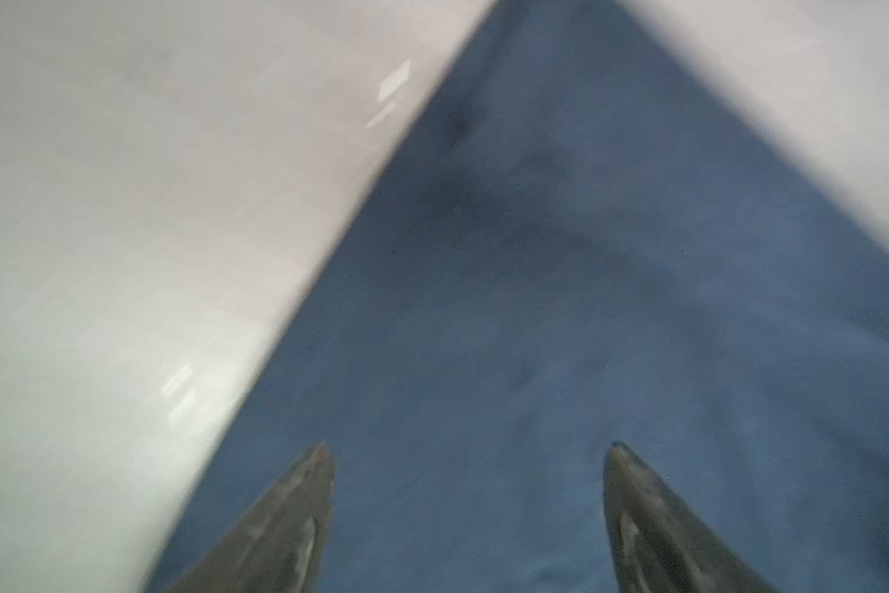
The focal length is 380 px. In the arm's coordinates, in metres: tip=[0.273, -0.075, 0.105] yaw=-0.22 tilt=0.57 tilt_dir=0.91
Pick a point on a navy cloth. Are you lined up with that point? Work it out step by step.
Navy cloth: pixel (590, 276)
Spot straight below the gripper: (403, 380)
Offset right in the image ≈ 0.101 m
Offset up in the image ≈ 0.046 m
Image right, in the arm's axes = (cos(yaw), sin(yaw)) = (cos(-0.22), sin(-0.22)) = (0.976, -0.218)
Image up, in the arm's axes = (-sin(yaw), cos(yaw)) = (0.218, 0.976)
Move = offset right × image right + offset up × image up = 0.101 × (0.976, -0.218) + 0.046 × (0.218, 0.976) = (0.109, 0.023) m
Goal = tip + move = (0.273, -0.075) + (0.109, 0.023) = (0.382, -0.052) m
Distance to move = √(0.109² + 0.023²) = 0.111 m
Lined up (within 0.02 m)? 0.111 ≥ 0.02, so no
